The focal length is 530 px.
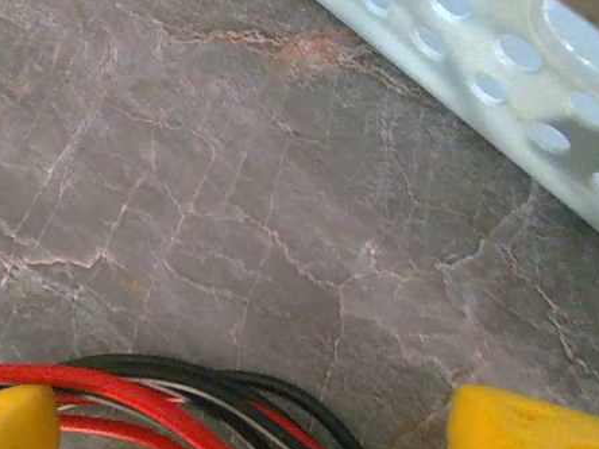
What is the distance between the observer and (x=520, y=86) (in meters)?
0.095

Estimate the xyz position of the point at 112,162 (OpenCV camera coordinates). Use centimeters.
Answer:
(-4.6, -1.5, 12.7)

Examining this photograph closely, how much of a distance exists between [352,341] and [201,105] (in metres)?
0.067

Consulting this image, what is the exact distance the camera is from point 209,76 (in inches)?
5.14

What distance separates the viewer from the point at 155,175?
0.126m

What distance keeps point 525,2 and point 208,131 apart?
2.99 inches

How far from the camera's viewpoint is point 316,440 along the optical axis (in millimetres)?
117

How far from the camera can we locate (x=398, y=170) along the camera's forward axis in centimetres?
12.7

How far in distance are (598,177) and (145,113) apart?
0.099 m

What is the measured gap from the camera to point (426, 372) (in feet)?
0.393

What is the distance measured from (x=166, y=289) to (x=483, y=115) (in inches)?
3.16

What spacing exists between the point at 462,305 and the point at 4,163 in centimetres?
11.6

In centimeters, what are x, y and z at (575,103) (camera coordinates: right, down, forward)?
(4.4, -1.9, 8.8)

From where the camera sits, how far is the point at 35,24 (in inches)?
5.23

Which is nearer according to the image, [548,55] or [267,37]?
[548,55]

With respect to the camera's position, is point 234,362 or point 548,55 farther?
point 234,362

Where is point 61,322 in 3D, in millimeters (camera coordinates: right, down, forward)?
(-56, 23, 121)

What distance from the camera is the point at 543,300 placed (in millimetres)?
122

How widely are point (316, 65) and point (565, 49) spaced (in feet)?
0.215

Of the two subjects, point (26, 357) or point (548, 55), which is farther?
point (26, 357)

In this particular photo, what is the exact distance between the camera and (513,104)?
4.03 inches
